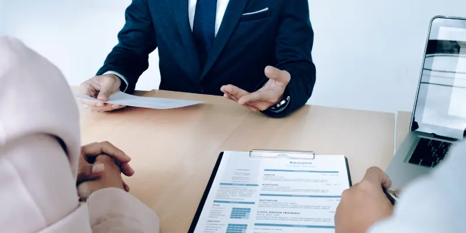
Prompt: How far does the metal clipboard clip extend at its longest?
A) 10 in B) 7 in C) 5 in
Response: C

